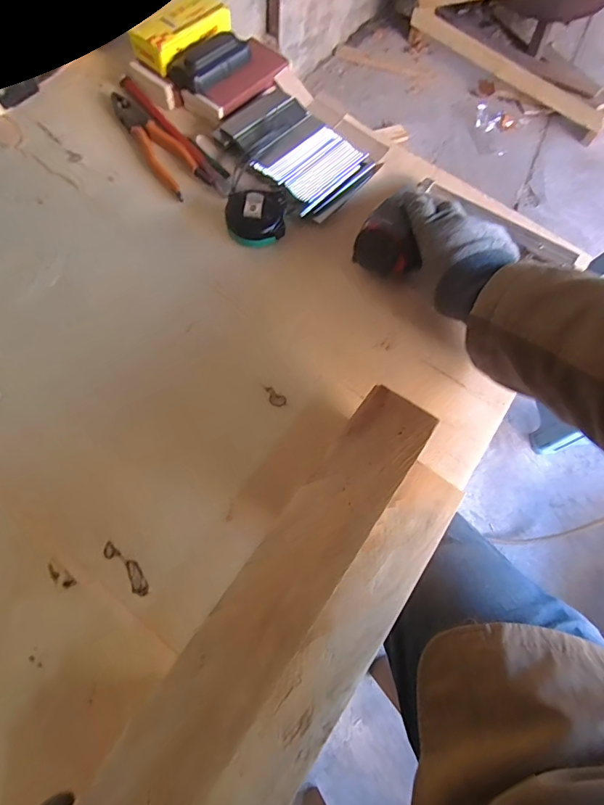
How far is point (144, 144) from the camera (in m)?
0.536
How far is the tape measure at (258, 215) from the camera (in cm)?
49.7
